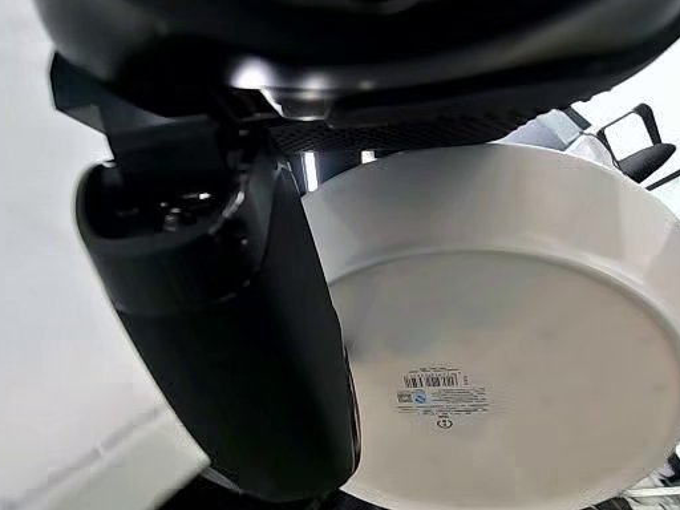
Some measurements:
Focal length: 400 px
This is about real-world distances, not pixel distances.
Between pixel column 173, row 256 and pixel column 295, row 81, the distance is 0.029 metres.
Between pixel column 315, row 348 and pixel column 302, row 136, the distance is 0.039 metres.
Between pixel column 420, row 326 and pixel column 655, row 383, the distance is 0.078 metres.
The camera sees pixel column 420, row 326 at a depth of 0.120 metres.
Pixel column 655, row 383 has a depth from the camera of 0.126 metres.
